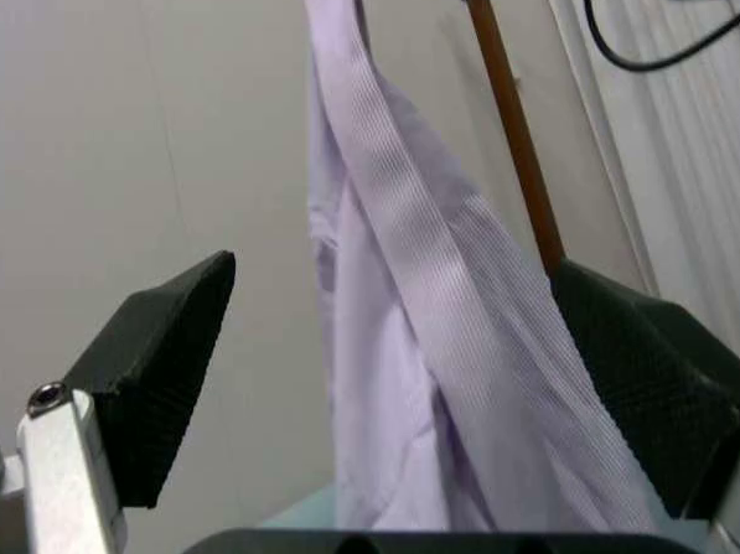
> Which has more distance from the camera: point column 70, row 211 or point column 695, row 115?
a: point column 695, row 115 b: point column 70, row 211
a
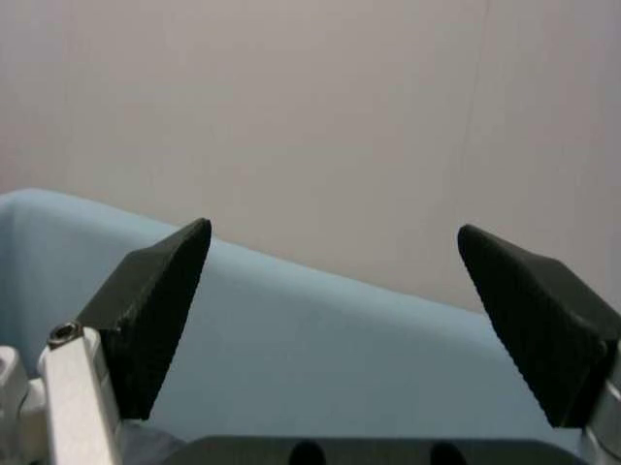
> Which has more distance from the camera: point column 49, row 104 or point column 591, row 135?
a: point column 49, row 104 b: point column 591, row 135
a
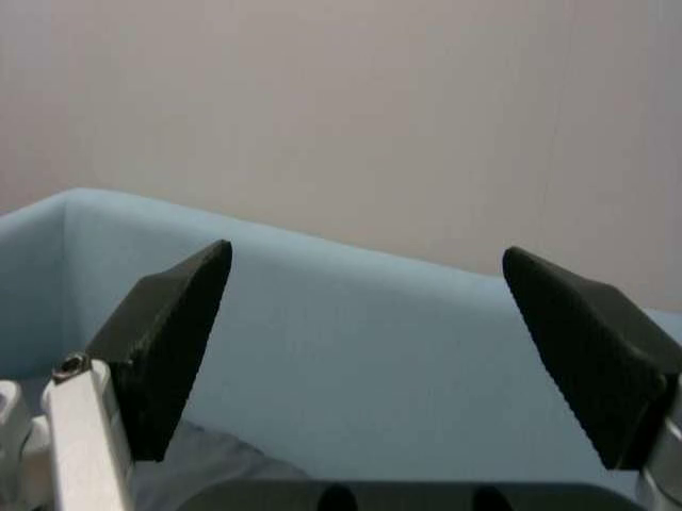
> Which has more distance from the camera: point column 247, row 149 or point column 642, row 48?
a: point column 642, row 48 b: point column 247, row 149
b
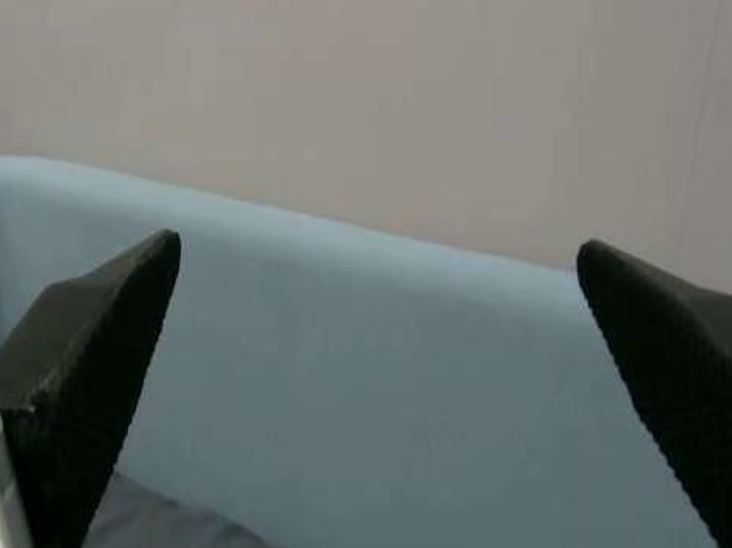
> Which has more distance from the camera: point column 163, row 108 or point column 668, row 191?
a: point column 668, row 191 b: point column 163, row 108
b
